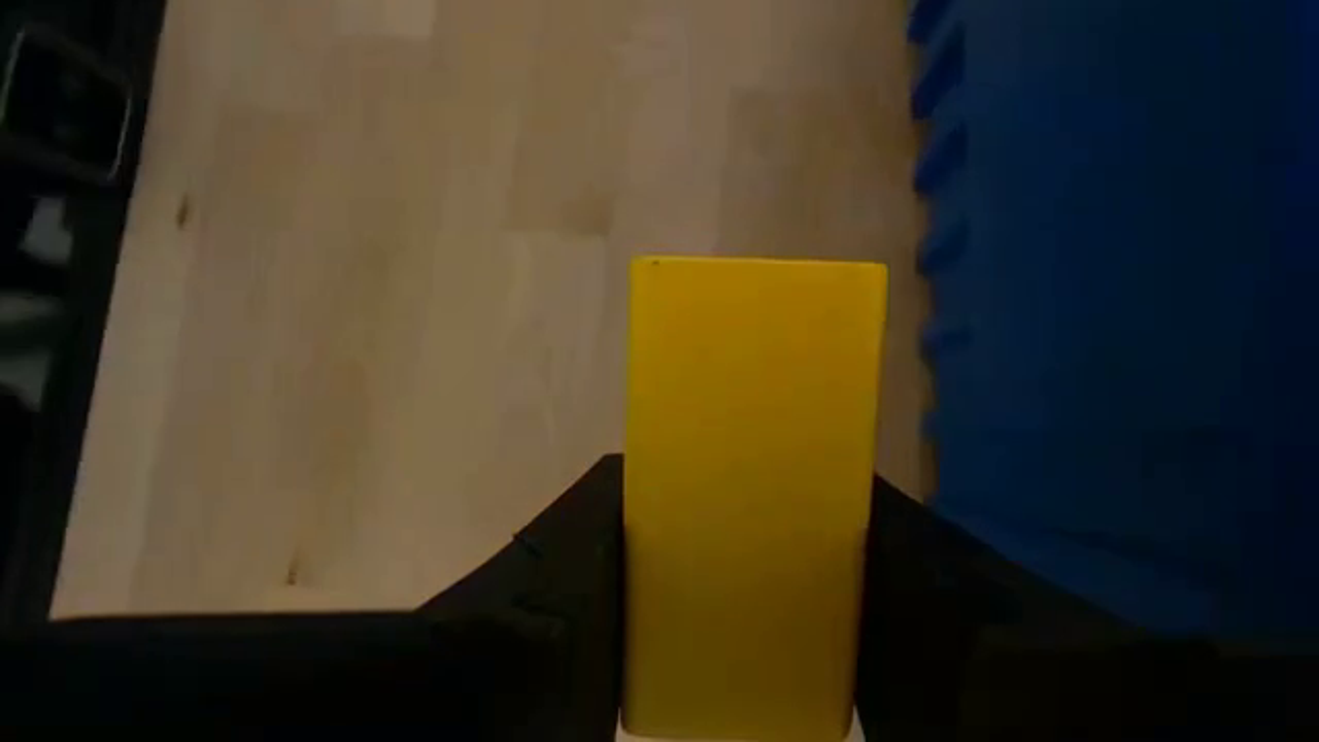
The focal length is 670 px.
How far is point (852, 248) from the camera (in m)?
0.264
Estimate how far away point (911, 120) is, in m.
0.267
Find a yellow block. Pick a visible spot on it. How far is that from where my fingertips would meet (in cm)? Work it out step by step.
Where the fingertips would meet: at (729, 486), depth ≈ 10.9 cm
Yellow block: at (753, 485), depth ≈ 8.2 cm
Forward = object depth − fingertip depth = 8.2 − 10.9 = -2.7 cm
Right of the fingertips ≈ 0.0 cm
Down from the fingertips ≈ -0.5 cm
Straight-line distance = √(forward² + right² + down²) = √((-2.7)² + 0.0² + (-0.5)²) = 2.7 cm
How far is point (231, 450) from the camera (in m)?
0.265
